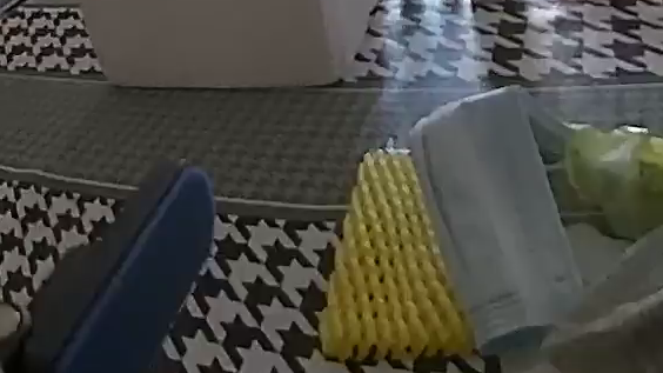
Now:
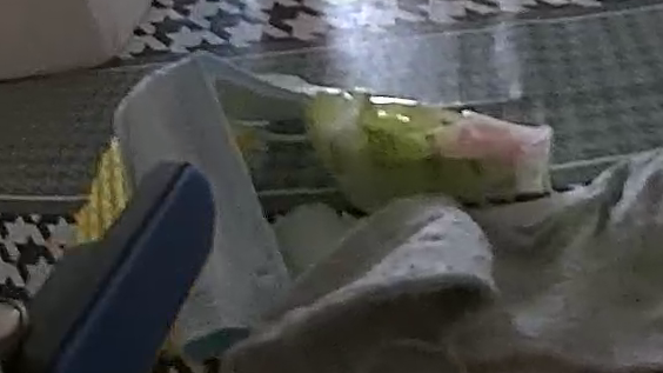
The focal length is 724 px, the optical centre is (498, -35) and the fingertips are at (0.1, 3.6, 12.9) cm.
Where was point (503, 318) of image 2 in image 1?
out of view
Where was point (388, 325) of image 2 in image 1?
out of view
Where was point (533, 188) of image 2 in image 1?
out of view
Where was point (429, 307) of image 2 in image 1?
out of view
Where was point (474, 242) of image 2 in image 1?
out of view
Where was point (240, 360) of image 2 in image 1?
[561, 351]
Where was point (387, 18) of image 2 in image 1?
[608, 66]
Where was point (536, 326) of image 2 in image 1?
out of view
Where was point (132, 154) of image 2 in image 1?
[435, 173]
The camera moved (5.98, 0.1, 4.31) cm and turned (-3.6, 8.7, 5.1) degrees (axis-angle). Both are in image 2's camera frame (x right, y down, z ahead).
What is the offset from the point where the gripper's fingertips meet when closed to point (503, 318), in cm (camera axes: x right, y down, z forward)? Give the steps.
Match in image 1: out of view, so can't triangulate
Depth ≈ 15.2 cm
Right of the camera ≈ 0.1 cm
Down from the camera ≈ 8.1 cm
Offset = (right, down, depth) - fingertips = (0.1, 8.1, 15.2) - (0.1, 3.6, 12.9) = (0.0, 4.5, 2.3) cm
If I closed now, would that point be between the fingertips? no
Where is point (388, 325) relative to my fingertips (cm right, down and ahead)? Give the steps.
Match in image 1: out of view, so can't triangulate
Depth ≈ 15.0 cm
Right of the camera ≈ -2.5 cm
Down from the camera ≈ 8.2 cm
Offset = (right, down, depth) - fingertips = (-2.5, 8.2, 15.0) - (0.1, 3.6, 12.9) = (-2.6, 4.6, 2.1) cm
If I closed now, would that point be between the fingertips? no
